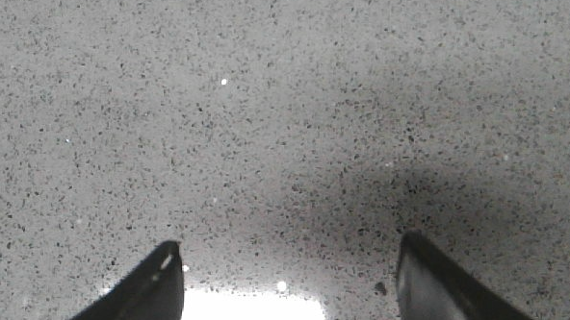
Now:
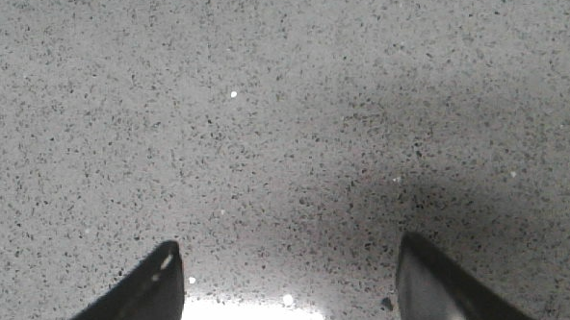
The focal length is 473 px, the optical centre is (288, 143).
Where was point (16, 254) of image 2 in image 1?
[8, 245]
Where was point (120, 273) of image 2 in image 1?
[113, 262]
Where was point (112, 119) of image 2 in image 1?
[101, 109]
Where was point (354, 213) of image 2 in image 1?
[347, 199]
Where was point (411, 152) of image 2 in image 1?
[403, 137]
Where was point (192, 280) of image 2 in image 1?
[185, 268]
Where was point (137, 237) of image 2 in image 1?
[129, 227]
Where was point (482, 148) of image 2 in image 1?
[475, 132]
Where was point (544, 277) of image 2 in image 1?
[537, 259]
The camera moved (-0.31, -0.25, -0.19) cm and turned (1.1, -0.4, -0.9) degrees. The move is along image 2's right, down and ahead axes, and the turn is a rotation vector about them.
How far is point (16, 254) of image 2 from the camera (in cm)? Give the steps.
Match in image 1: (8, 245)
Lens distortion: small
With the camera's turn undone = (8, 245) rotated by (-1.1, 0.4, 0.9) degrees = (10, 250)
Parallax in x = 10 - 16 = -6 px, too small to triangulate
Depth by eye ≈ 29.7 cm
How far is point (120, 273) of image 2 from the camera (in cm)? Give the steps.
Match in image 1: (113, 262)
Lens distortion: small
With the camera's turn undone = (113, 262) rotated by (-1.1, 0.4, 0.9) degrees = (114, 269)
Parallax in x = 114 - 120 = -6 px, too small to triangulate
Depth by eye ≈ 28.9 cm
